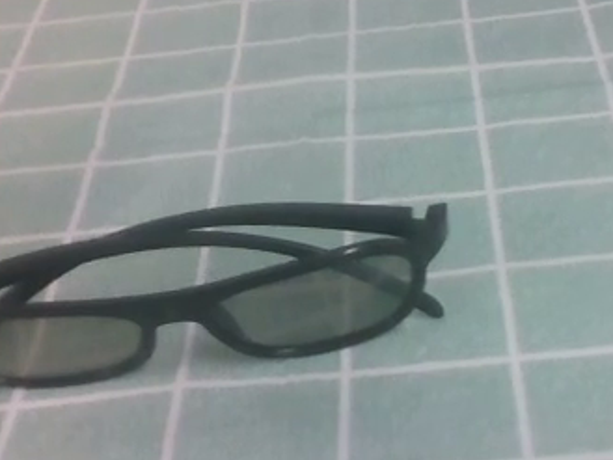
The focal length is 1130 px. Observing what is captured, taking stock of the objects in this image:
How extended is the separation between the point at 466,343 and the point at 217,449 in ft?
0.253

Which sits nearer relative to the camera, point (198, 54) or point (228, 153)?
point (228, 153)

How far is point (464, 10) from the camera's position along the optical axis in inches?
19.04

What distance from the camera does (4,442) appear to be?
1.063 ft

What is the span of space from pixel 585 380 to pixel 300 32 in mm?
236

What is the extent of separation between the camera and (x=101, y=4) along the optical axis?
21.21 inches

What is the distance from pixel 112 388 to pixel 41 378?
2.4 cm

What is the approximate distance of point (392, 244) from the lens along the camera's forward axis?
14.29 inches

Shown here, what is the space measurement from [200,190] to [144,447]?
0.392 ft

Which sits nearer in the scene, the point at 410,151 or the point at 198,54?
the point at 410,151

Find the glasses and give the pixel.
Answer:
[177, 308]

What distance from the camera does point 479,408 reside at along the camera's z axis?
30.3 centimetres

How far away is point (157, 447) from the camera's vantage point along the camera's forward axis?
1.023ft

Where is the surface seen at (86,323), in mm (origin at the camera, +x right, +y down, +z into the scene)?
(-68, 29, 359)

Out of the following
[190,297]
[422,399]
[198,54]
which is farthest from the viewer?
[198,54]

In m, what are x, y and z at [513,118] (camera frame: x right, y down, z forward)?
(0.076, -0.041, 0.413)

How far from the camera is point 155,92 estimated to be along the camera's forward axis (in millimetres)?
468

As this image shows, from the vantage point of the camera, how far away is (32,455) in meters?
0.318
